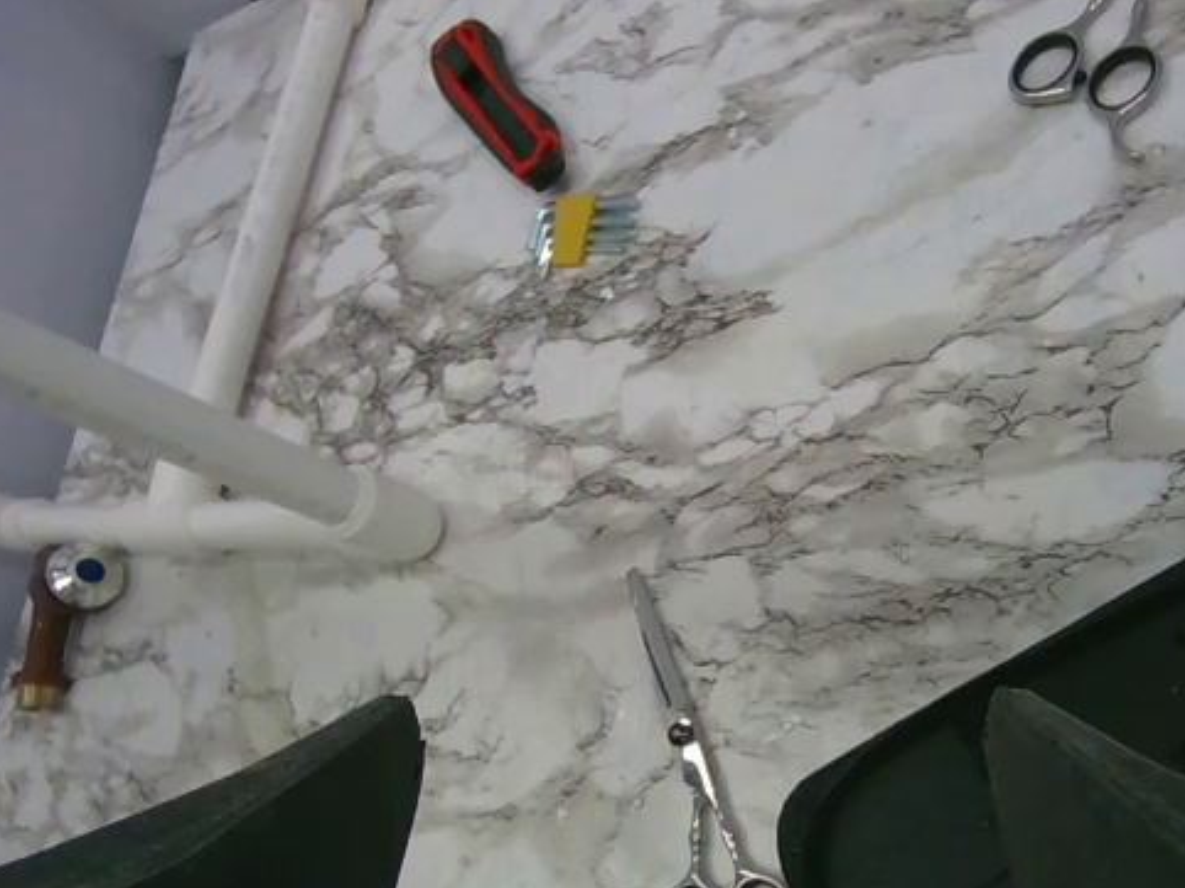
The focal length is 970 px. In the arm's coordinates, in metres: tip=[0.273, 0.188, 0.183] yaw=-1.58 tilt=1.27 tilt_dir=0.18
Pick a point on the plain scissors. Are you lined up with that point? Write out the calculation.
Plain scissors: at (1134, 52)
Spot straight below the gripper: (1005, 820)
Gap right in the image ≈ 0.074 m
Gap up in the image ≈ 0.250 m
Image right, in the arm's axes = (cos(yaw), sin(yaw)) = (cos(-1.58), sin(-1.58)) = (-0.009, -1.000)
Image up, in the arm's axes = (-sin(yaw), cos(yaw)) = (1.000, -0.009)
Move = gap right × image right + gap up × image up = 0.074 × (-0.009, -1.000) + 0.250 × (1.000, -0.009) = (0.249, -0.076) m
Target = tip + move = (0.273, 0.188) + (0.249, -0.076) = (0.522, 0.112) m
Length of the move = √(0.249² + (-0.076)²) = 0.260 m
Lined up (within 0.02 m)? 0.260 ≥ 0.02, so no
